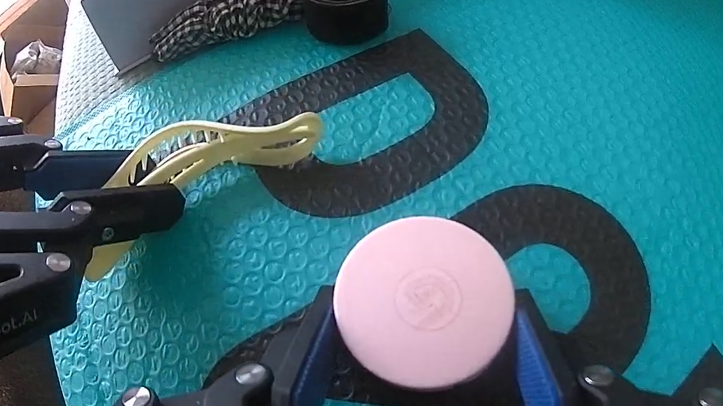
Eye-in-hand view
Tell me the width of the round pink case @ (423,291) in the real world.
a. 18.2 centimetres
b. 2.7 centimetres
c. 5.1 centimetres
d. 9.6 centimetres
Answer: c.
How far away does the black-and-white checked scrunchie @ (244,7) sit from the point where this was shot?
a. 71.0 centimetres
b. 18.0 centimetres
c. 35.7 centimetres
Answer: b.
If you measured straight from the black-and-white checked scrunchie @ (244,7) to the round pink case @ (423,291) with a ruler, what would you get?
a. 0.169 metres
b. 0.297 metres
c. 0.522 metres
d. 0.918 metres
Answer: a.
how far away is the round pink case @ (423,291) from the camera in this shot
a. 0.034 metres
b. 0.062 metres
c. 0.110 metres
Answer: c.
